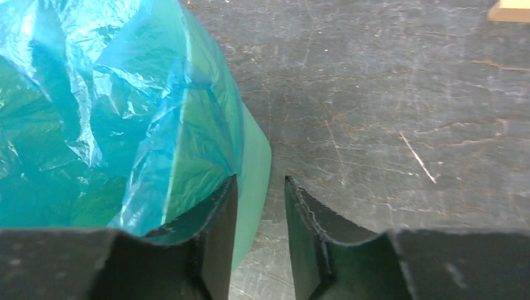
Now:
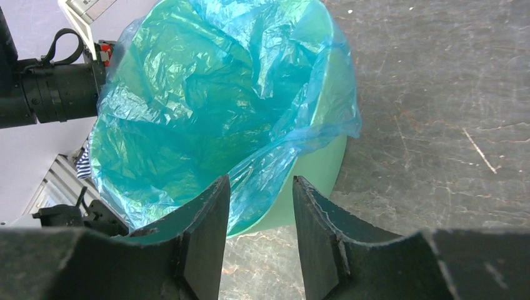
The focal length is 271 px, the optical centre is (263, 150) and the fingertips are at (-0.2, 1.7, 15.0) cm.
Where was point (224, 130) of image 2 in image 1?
[82, 186]
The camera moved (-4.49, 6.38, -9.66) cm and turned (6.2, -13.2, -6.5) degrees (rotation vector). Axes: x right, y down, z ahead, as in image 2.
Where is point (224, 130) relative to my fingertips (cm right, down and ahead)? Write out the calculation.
In image 1: (82, 186)
Lens distortion: small
With the camera's turn undone = (82, 186) rotated by (-6.2, 13.2, 6.5) degrees = (155, 195)
Disparity in x = 155 - 224 = -69 px
Pixels from centre = 155 - 263 = -108 px
Depth = (focal length * move right - pixels from centre * move ahead) / disparity = (271 * (-4.49) - (-108) * (-9.66)) / (-69) = (-1216.79 - 1043.28) / (-69) = -2260.07 / (-69) = 32.8 cm
Right of the camera = (x - centre x) * depth / focal length = (224 - 263) * 32.8 / 271 = -4.7 cm
Down from the camera = (y - centre y) * depth / focal length = (130 - 150) * 32.8 / 271 = -2.4 cm
From the fingertips = (right, down, depth) - fingertips = (-4.7, -2.4, 32.8) - (-0.2, 1.7, 15.0) = (-4.5, -4.1, 17.8) cm
Between the fingers? no
